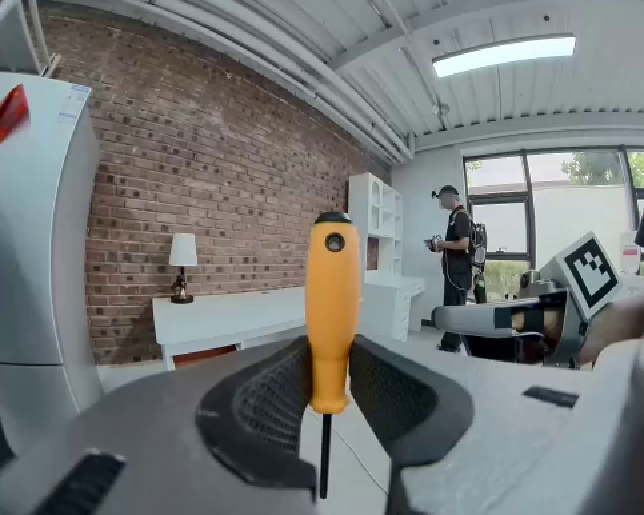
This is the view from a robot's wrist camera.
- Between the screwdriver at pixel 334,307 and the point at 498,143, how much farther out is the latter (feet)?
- It's 6.4 feet farther away.
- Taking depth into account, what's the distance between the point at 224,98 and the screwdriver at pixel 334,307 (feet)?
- It's about 5.8 feet.
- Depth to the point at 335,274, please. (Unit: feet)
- Looks like 0.3 feet.
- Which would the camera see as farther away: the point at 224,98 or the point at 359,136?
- The point at 359,136.
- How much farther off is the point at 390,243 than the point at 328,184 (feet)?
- Estimated 1.9 feet.
